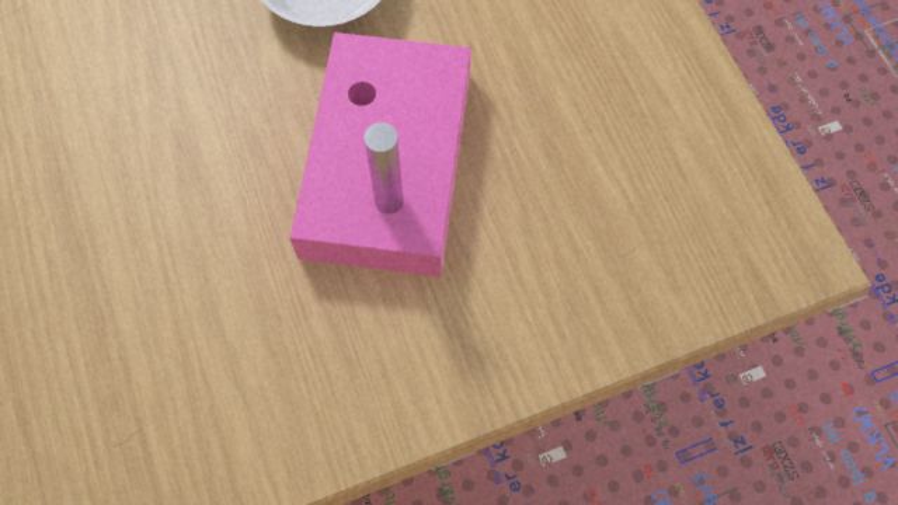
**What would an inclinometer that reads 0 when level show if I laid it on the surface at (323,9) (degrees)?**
0

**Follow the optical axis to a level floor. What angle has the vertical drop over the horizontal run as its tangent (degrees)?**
67

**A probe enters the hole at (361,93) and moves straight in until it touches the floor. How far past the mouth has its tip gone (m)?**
0.018

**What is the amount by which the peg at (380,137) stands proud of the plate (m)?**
0.067

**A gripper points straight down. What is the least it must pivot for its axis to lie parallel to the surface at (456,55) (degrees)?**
90

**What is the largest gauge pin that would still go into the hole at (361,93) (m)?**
0.016

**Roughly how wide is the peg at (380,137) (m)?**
0.015

